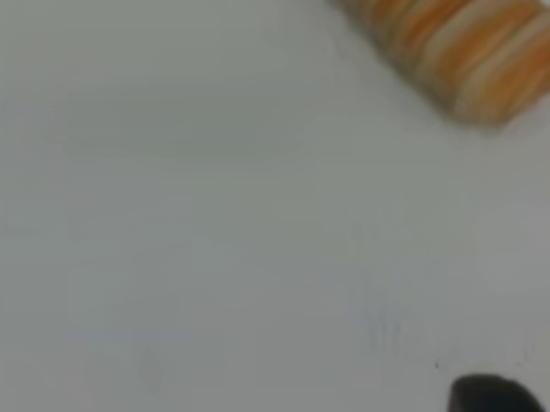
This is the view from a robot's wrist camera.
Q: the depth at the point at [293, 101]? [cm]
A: 51.0 cm
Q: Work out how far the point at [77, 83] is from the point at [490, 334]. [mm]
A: 198 mm
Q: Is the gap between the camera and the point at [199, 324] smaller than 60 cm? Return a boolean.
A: true
